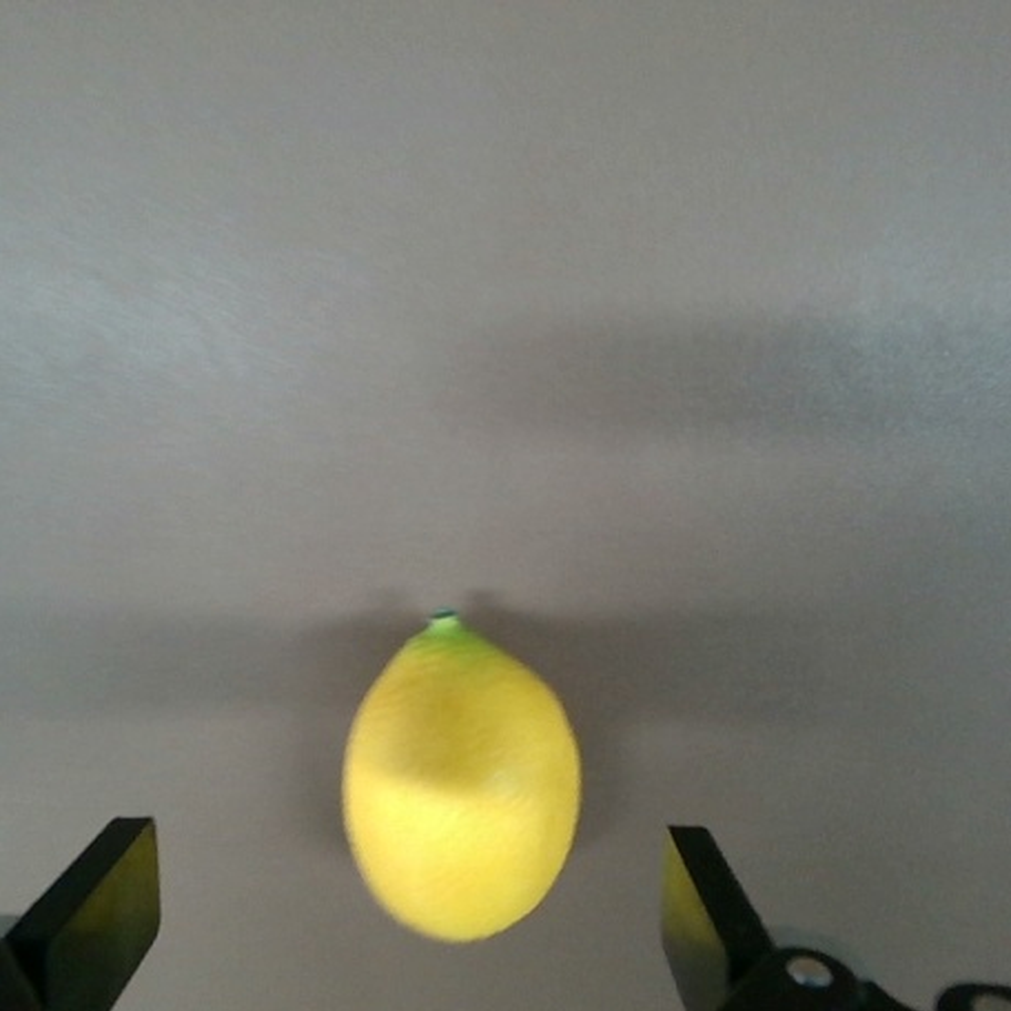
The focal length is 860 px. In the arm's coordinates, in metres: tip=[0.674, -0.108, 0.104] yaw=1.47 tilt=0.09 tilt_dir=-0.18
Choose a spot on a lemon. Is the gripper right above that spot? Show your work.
Lemon: at (462, 785)
Spot straight below the gripper: (426, 749)
Offset right in the image ≈ 0.009 m
Offset up in the image ≈ -0.008 m
Image right, in the arm's axes = (cos(yaw), sin(yaw)) = (cos(1.47), sin(1.47)) = (0.101, 0.995)
Image up, in the arm's axes = (-sin(yaw), cos(yaw)) = (-0.995, 0.101)
Move = offset right * image right + offset up * image up = 0.009 * (0.101, 0.995) + (-0.008) * (-0.995, 0.101) = (0.009, 0.008) m
Target = tip + move = (0.674, -0.108) + (0.009, 0.008) = (0.683, -0.100) m
Length of the move = sqrt(0.009^2 + 0.008^2) = 0.012 m
Lined up (within 0.02 m)? 0.012 < 0.02, so yes
